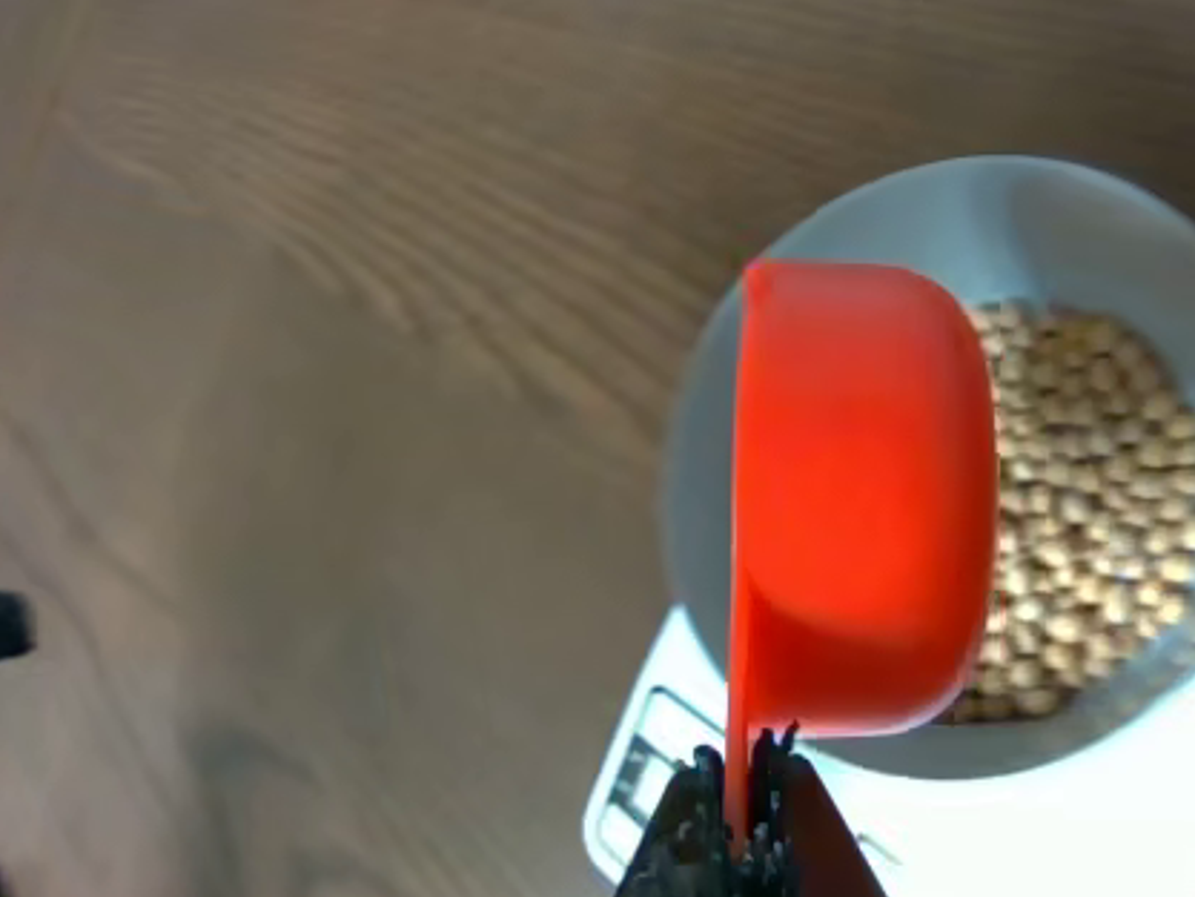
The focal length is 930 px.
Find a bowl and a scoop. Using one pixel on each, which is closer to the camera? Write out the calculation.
Bowl: pixel (1021, 227), depth: about 18.6 cm
Scoop: pixel (861, 451), depth: about 9.8 cm
Depths: 9.8 < 18.6
Closer: scoop
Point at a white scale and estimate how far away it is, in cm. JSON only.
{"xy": [1058, 866], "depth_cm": 20.5}
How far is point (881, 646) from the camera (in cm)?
9.8
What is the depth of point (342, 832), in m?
0.369
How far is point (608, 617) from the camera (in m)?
0.316
